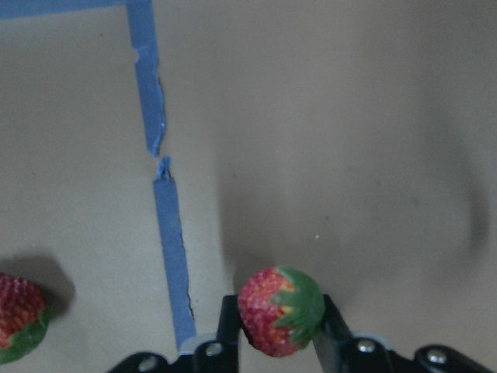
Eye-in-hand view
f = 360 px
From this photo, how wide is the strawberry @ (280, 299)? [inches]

1.3 inches

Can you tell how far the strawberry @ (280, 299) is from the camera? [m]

0.135 metres

